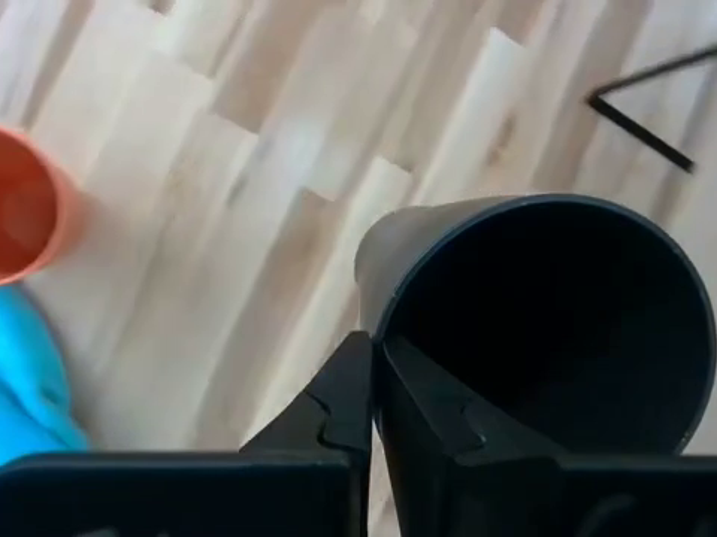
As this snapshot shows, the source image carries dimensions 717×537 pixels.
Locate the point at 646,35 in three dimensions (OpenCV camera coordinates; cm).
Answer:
(26.5, -21.6, 45.6)

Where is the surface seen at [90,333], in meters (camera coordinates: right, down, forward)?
(-0.188, 0.046, 0.329)

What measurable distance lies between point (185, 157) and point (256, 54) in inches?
3.63

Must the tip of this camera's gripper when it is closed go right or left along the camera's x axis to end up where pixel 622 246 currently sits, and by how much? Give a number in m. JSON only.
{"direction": "right", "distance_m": 0.058}

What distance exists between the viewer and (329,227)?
37.7 cm

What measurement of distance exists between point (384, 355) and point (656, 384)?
7.1 centimetres

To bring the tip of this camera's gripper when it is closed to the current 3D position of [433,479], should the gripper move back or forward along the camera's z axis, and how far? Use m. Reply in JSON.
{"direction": "back", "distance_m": 0.043}

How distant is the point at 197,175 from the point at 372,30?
0.18m

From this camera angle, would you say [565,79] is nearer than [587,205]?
No

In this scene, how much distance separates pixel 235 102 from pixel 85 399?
0.24 m

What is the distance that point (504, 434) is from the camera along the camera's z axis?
0.208 ft

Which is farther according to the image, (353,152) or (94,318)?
(353,152)

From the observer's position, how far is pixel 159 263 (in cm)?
34.0

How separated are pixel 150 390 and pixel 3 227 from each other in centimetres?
14.7

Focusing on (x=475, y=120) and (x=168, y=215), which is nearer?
(x=168, y=215)

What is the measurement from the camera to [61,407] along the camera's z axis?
302 mm

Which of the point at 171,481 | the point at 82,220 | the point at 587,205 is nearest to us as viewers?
the point at 171,481

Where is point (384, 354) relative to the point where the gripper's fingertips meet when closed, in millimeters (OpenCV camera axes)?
(0, -4, -16)

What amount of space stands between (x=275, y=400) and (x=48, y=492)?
35.2cm

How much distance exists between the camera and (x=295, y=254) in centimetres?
37.0

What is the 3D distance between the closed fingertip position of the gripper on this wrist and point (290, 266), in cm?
26.7

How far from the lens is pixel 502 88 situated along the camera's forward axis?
0.41 meters

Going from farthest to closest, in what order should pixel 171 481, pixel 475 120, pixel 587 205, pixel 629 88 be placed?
pixel 629 88 → pixel 475 120 → pixel 587 205 → pixel 171 481

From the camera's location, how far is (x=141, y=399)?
1.123 ft

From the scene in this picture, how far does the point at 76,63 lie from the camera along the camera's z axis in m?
0.32

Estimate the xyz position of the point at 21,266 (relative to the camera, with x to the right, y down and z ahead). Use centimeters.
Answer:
(-20.8, -0.1, 28.7)

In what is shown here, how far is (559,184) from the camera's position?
43.7 cm
